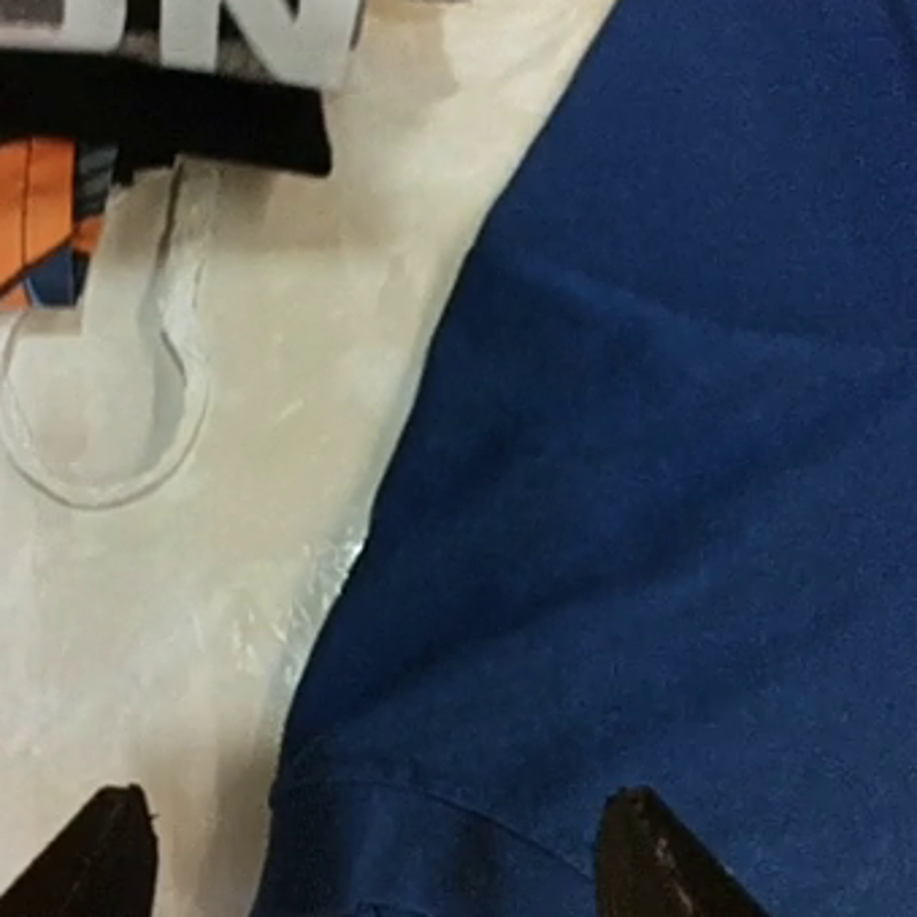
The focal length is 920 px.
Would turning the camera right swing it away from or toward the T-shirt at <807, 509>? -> Toward
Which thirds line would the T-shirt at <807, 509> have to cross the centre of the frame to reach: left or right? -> Left
